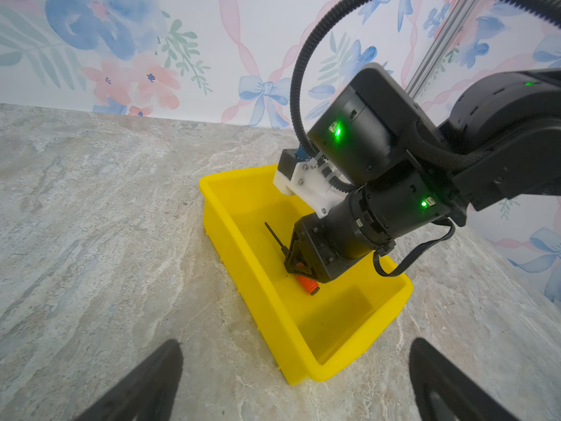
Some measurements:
Q1. Does the bin seen at (227, 252) sit beyond the 15 cm mark from the camera? Answer yes or no.
A1. yes

Q2. What's the z-distance of the shaft seen at (275, 235) from the camera?
A2. about 35.5 cm

Q3. Depth difference? the point at (210, 105) vs. the point at (493, 373).
A3. about 21.2 cm

Q4. The point at (90, 85) is it farther from camera than the point at (148, 381)? Answer yes or no.
A4. yes

Q5. Tell which is farther away: the point at (28, 172) or the point at (524, 293).
A5. the point at (524, 293)

Q6. Work out how far the point at (210, 150) is from the camera's viewpoint.
A6. about 45.8 cm

Q7. The point at (210, 105) from the shaft seen at (275, 235), distance?
A7. about 33.4 cm

